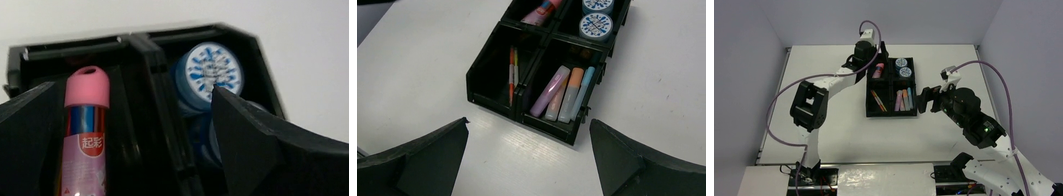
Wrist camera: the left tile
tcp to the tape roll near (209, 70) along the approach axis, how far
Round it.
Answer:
8 centimetres
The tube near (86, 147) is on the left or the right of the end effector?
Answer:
left
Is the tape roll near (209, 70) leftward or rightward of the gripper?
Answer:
right
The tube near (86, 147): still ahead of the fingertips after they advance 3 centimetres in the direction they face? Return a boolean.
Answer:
false
